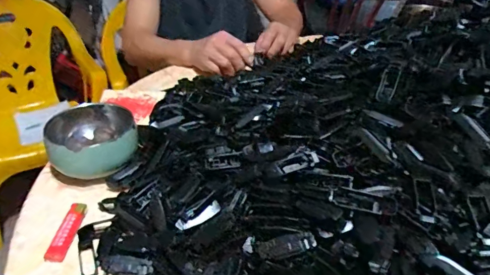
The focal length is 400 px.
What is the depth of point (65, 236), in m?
0.441
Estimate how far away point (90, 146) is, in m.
0.510
